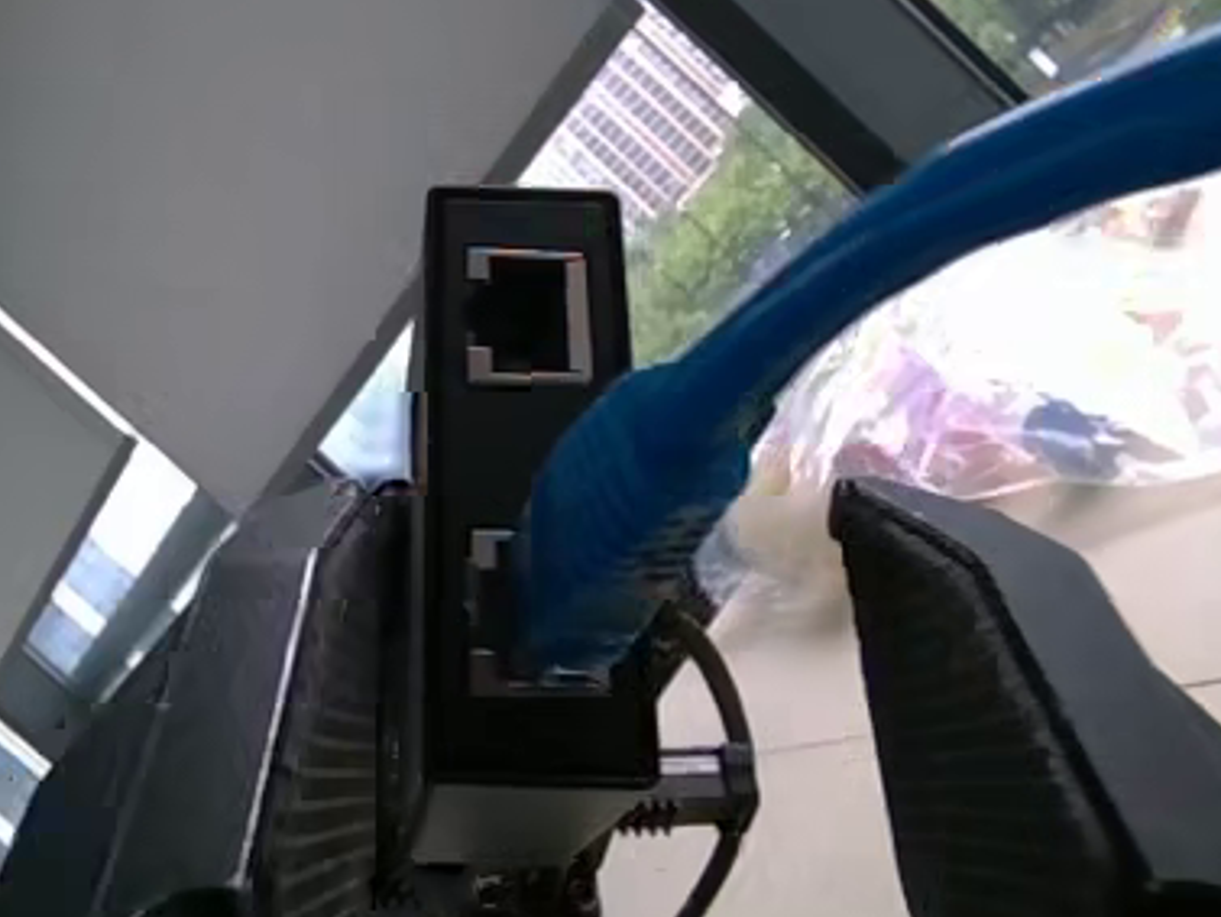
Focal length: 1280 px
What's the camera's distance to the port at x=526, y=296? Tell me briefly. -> It's roughly 12.2 cm from the lens.
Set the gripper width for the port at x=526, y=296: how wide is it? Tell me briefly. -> Around 1.1 cm, I'd say.
